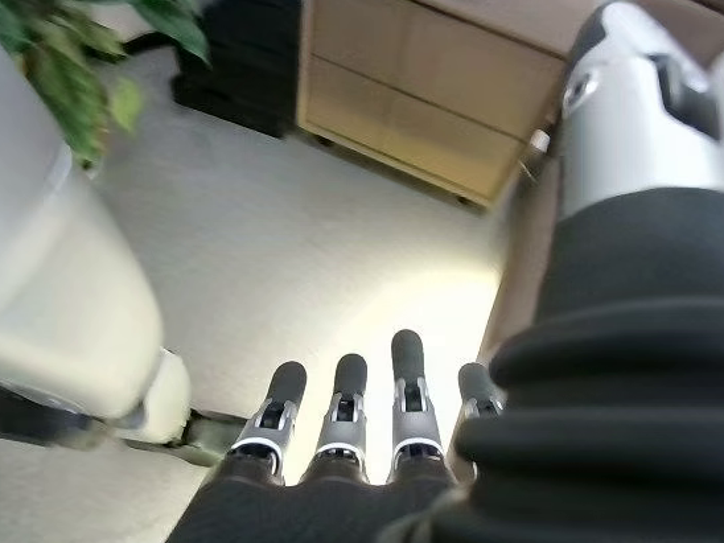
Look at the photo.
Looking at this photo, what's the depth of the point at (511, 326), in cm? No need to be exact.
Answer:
46 cm.
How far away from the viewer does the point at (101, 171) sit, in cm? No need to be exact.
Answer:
80 cm.
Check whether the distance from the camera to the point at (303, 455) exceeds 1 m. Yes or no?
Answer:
No.
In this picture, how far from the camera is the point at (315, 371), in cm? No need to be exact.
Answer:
62 cm.
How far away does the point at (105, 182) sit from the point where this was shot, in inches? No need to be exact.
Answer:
31 in.
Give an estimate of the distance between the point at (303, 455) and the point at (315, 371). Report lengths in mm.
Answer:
116 mm.
